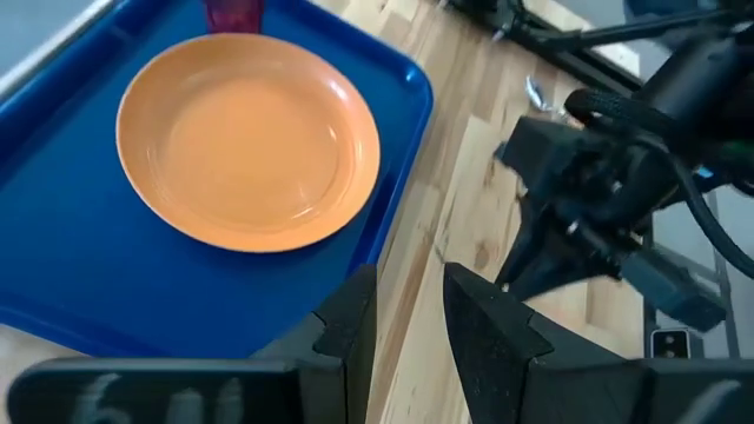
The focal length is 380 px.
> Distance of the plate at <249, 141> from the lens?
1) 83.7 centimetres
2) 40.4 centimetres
2
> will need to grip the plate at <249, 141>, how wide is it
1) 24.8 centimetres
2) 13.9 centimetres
1
